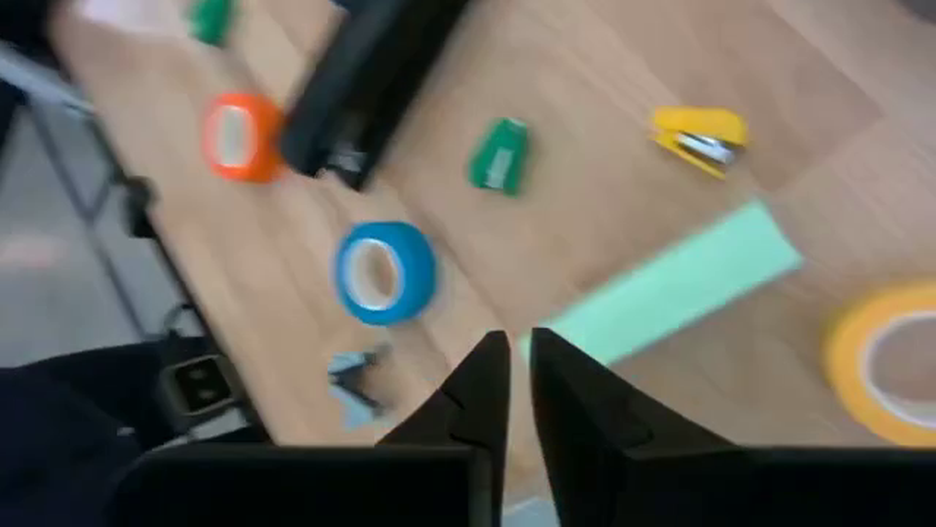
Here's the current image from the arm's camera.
Prompt: If you tore the picture into two strips with a vertical tear separating the black stapler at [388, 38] from the yellow tape, which strip would the black stapler be on, the left or right strip?
Response: left

Prompt: Rejecting the object shown lower in the frame, which of the black stapler or the yellow tape would be chosen?
Response: the black stapler

Prompt: Which side of the yellow tape, left or right from the camera's view, can a gripper come in from sideways with no risk of bumping the black stapler?
Response: right

